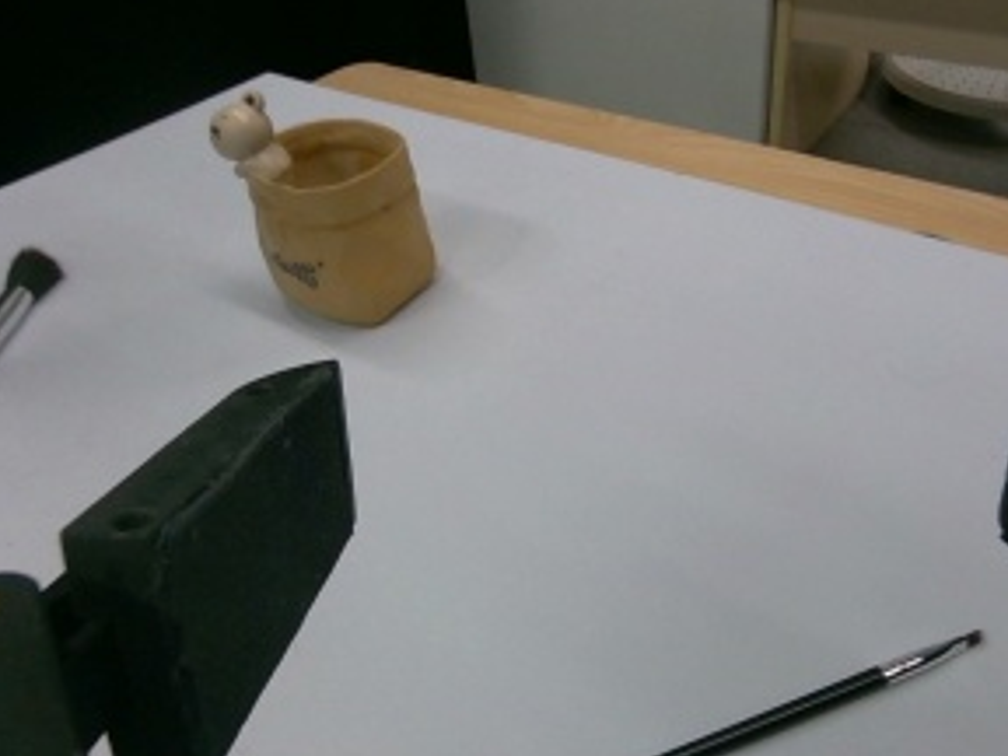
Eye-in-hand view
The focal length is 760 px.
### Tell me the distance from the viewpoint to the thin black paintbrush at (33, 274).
41.0 cm

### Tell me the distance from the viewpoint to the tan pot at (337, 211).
33.0 cm

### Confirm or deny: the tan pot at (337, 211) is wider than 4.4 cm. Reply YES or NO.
YES

